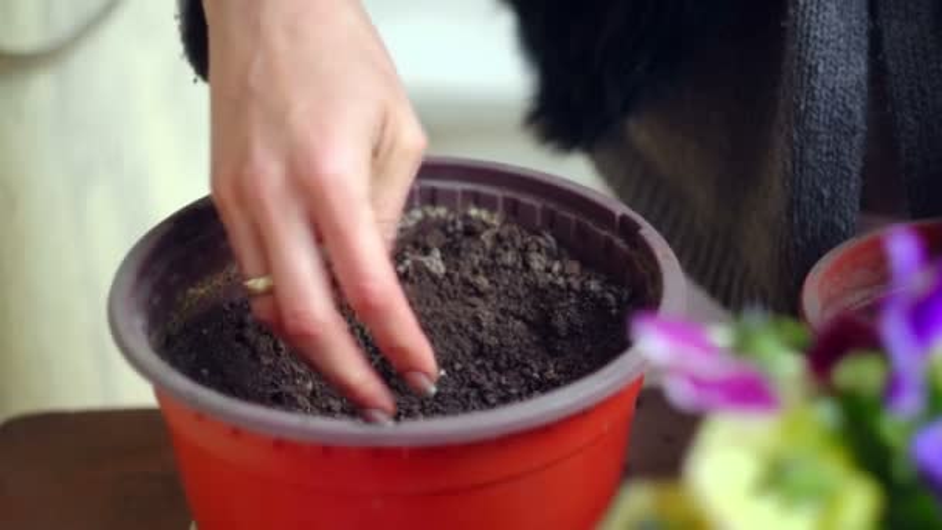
How far back from the lens is the pot rim at x=397, y=431, in centimeters?
61.1

How much distance separates the camera from point x=14, y=434, in centimeters?
86.1

Does point x=230, y=120 appear closer to the camera than point x=837, y=24 in this picture? (Y/N)
Y.

Depth reading at point x=789, y=169, in centimeters?
79.8

How far apart, point to point, are the pot rim at x=397, y=431 and point x=230, y=120, in centimeters?
13.8

